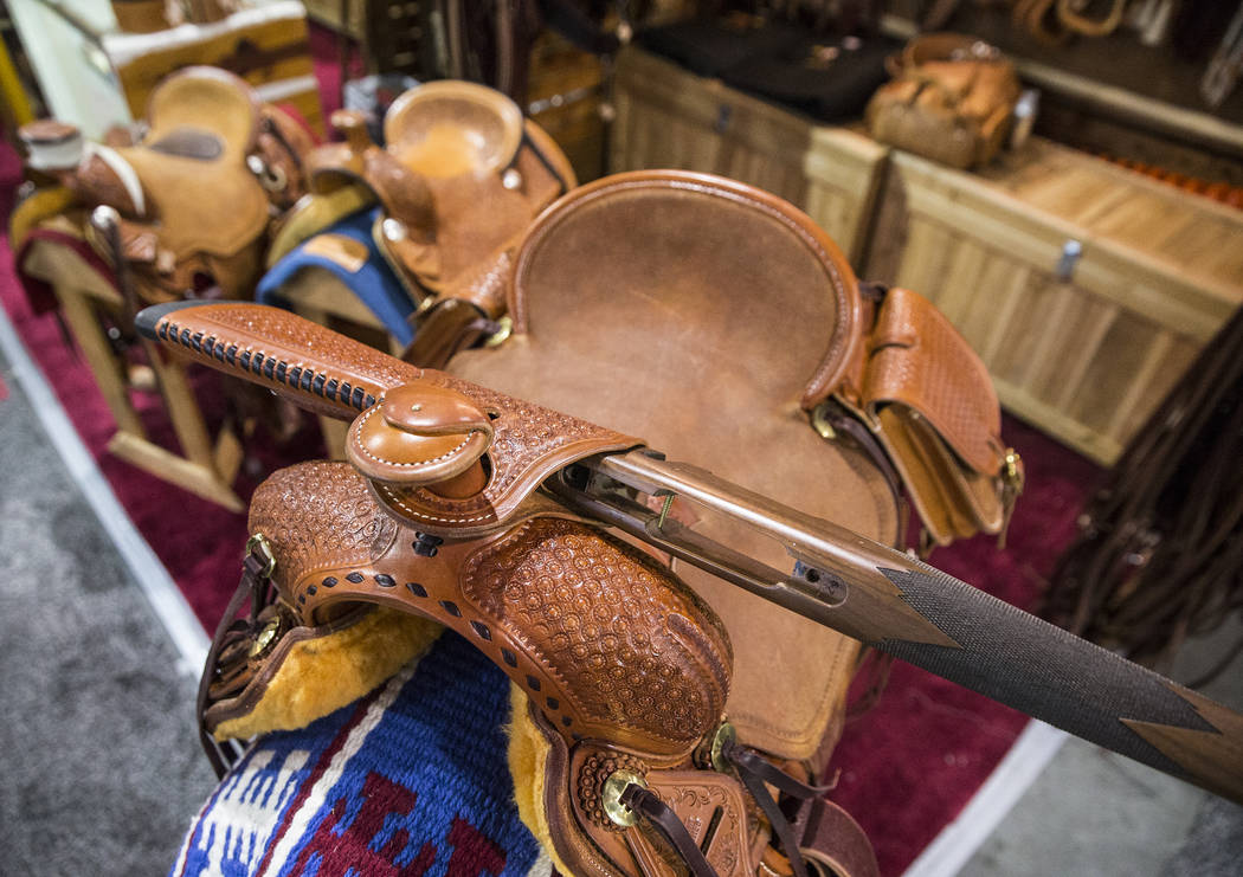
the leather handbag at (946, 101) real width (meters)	0.4
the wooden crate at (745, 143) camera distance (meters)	2.4
